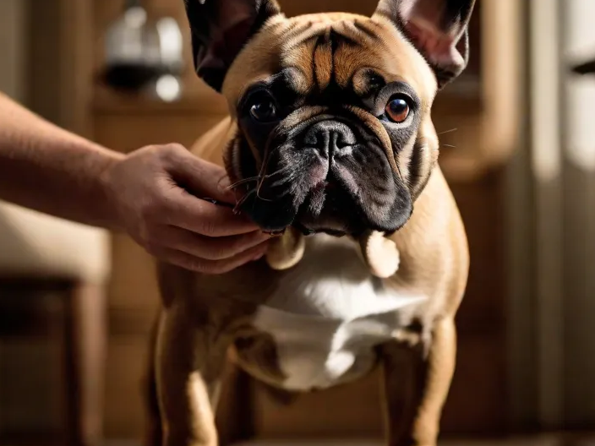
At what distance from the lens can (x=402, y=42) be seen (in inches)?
24.9

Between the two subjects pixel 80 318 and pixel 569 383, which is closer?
pixel 80 318

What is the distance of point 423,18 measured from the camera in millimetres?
638

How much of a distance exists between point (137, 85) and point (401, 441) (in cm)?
129

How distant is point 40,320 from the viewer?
1.57 meters

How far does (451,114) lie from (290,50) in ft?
4.04

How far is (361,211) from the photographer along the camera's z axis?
58cm

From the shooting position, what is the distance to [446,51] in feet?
2.10

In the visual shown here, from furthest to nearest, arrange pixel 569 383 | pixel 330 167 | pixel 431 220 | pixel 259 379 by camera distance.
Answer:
pixel 569 383
pixel 259 379
pixel 431 220
pixel 330 167

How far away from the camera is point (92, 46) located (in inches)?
76.2

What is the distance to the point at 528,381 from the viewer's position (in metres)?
1.82

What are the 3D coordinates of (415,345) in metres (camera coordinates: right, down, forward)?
(0.09, 0.10, 0.72)

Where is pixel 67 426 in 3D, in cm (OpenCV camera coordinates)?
(-37, 33, 148)

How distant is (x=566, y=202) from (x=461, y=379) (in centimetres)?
48

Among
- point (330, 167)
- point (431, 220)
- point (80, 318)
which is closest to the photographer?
point (330, 167)

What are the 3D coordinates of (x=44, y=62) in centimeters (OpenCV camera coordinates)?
(-52, -33, 189)

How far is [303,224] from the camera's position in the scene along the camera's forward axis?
1.95ft

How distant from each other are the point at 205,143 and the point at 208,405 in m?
0.22

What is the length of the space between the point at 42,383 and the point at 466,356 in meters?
0.89

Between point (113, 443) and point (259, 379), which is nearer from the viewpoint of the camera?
point (259, 379)

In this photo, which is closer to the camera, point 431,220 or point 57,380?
point 431,220

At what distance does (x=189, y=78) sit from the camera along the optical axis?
1915mm

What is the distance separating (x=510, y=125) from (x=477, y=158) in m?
0.10
